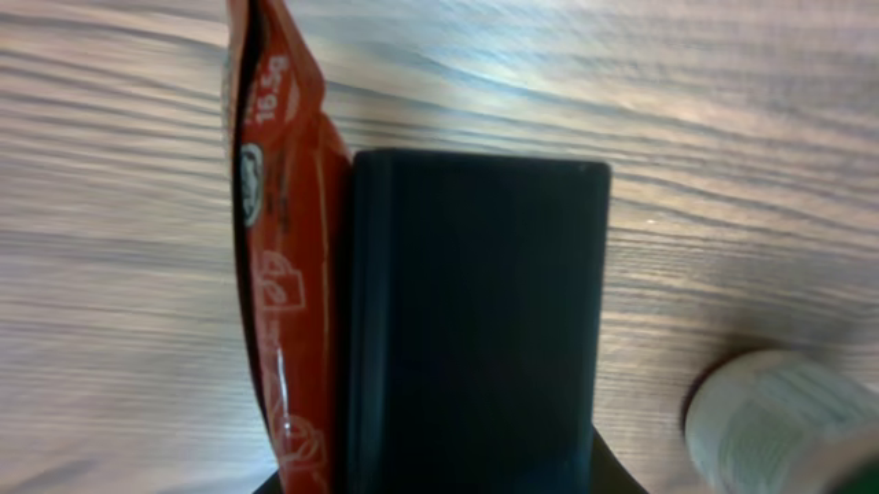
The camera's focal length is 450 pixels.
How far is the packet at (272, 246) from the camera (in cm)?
5.6
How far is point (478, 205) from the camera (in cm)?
5.4
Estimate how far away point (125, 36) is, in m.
0.134
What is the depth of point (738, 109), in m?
0.157
